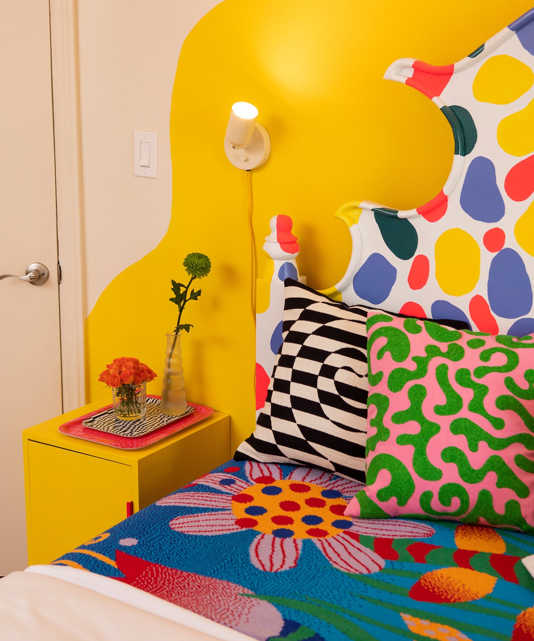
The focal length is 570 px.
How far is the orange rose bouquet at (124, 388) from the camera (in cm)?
159.4
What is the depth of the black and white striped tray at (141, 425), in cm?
162.9
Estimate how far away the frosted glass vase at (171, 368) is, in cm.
168.5
